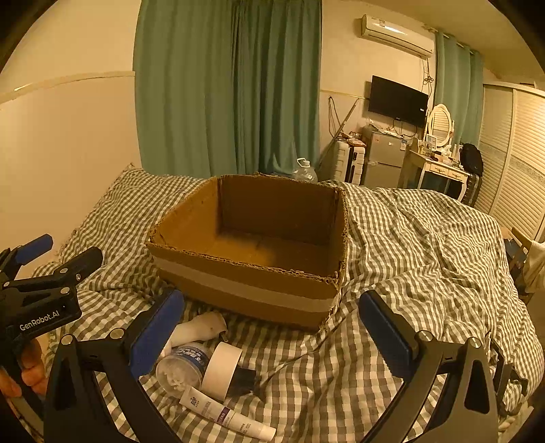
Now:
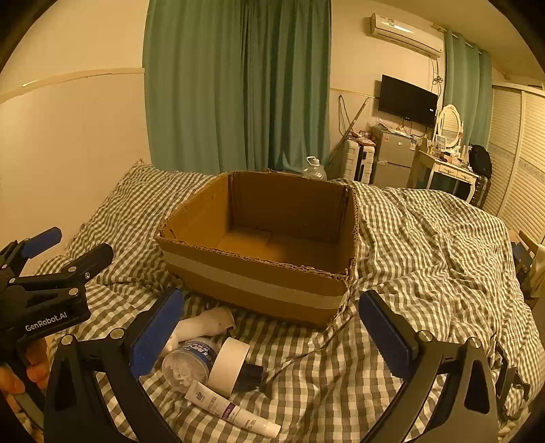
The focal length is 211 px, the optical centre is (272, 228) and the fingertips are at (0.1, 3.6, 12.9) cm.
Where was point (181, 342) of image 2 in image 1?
[174, 347]
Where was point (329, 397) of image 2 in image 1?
[323, 399]
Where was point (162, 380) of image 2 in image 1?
[157, 385]
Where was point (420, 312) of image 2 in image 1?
[412, 313]
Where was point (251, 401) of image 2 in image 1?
[245, 405]
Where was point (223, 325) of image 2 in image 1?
[215, 330]
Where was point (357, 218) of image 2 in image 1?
[346, 220]
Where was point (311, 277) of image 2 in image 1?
[301, 280]
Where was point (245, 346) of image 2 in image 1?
[238, 350]
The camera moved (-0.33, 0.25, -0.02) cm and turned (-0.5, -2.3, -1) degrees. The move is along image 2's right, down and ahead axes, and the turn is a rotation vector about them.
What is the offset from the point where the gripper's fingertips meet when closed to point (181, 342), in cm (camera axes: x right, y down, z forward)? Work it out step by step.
In image 1: (174, 347)
Lens distortion: too large to triangulate
Depth ≈ 25.7 cm
Right of the camera ≈ -13.5 cm
Down from the camera ≈ 16.9 cm
Offset = (right, down, depth) − fingertips = (-13.5, 16.9, 25.7) − (0.1, 3.6, 12.9) = (-13.6, 13.3, 12.8) cm
Between the fingers? no
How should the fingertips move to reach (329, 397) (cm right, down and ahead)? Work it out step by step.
In image 1: (323, 399)
Lens distortion: too large to triangulate
Depth ≈ 17.6 cm
Right of the camera ≈ 6.5 cm
Down from the camera ≈ 19.3 cm
Offset = (right, down, depth) − fingertips = (6.5, 19.3, 17.6) − (0.1, 3.6, 12.9) = (6.4, 15.7, 4.7) cm
Between the fingers? no
